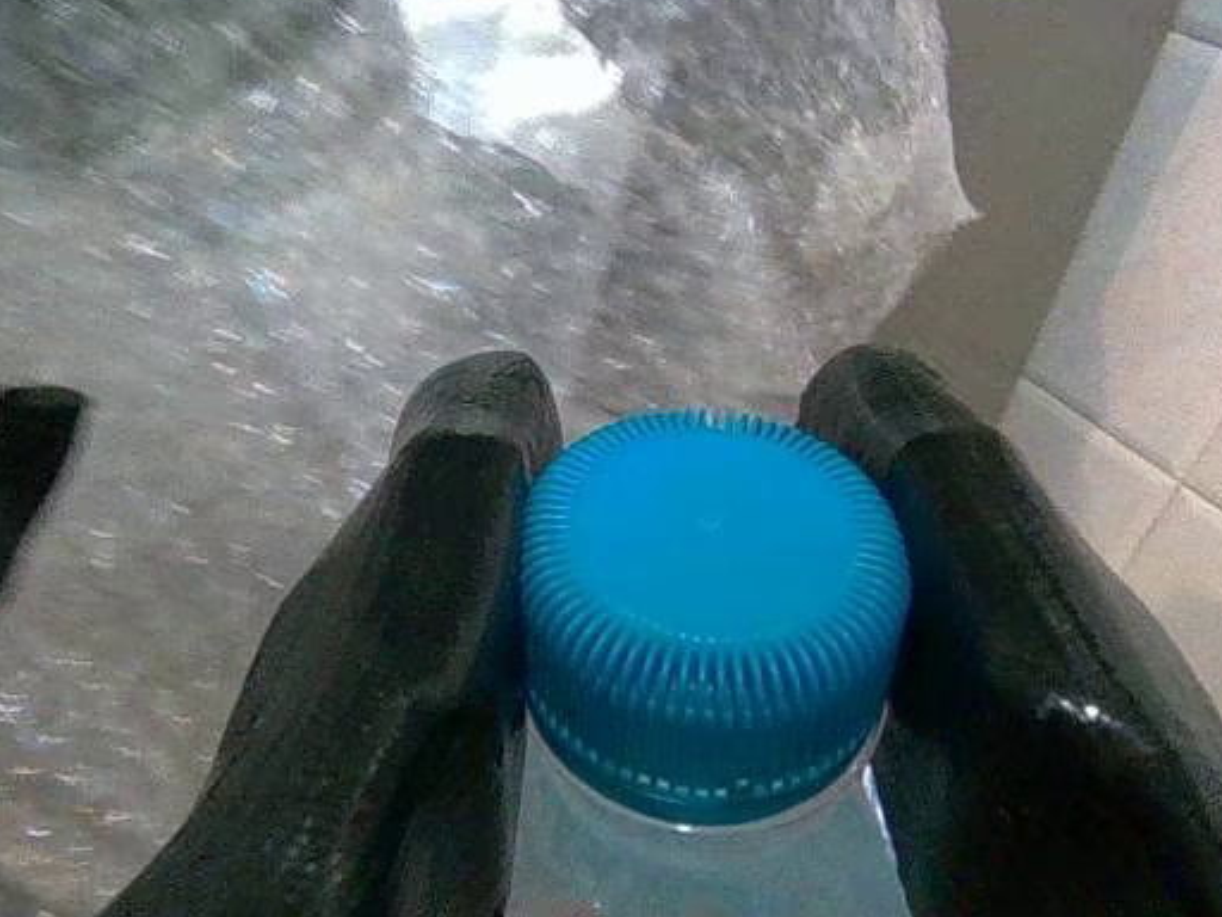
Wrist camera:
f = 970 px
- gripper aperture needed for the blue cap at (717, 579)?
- Roughly 3 centimetres.
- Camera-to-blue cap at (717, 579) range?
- Roughly 7 centimetres.
